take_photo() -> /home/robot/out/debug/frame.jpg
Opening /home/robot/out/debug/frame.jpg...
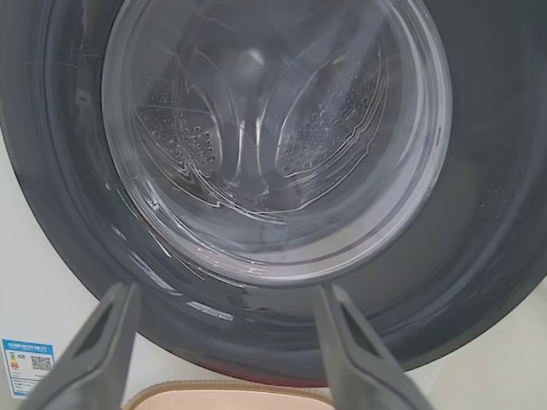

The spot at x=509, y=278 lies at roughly 13 inches from the camera.
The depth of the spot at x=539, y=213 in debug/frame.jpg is 12 inches.
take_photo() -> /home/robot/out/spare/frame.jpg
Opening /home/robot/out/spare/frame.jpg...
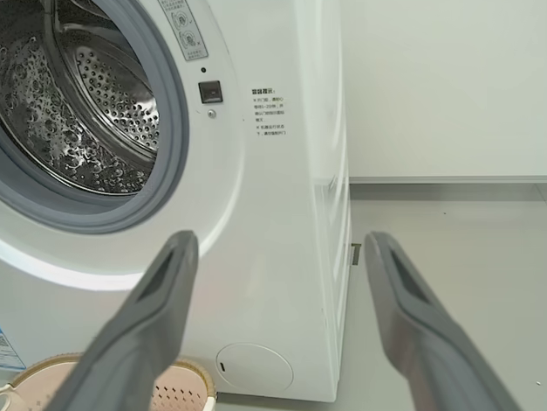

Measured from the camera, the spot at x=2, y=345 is 26 inches away.
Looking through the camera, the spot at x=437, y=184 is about 42 inches away.
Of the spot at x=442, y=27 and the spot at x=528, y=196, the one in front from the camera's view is the spot at x=442, y=27.
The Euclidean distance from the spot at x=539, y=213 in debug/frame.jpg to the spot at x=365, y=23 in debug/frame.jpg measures 8 inches.
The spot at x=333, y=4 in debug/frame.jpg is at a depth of 15 inches.
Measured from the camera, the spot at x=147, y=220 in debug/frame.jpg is 17 inches away.
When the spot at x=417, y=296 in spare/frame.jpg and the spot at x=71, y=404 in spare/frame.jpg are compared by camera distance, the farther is the spot at x=417, y=296 in spare/frame.jpg.
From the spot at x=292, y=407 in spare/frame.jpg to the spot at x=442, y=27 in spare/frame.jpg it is 31 inches.
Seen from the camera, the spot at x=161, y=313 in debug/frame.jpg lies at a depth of 16 inches.
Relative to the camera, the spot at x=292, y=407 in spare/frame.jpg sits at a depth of 24 inches.
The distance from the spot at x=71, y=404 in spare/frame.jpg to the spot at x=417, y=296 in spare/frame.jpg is 3 inches.
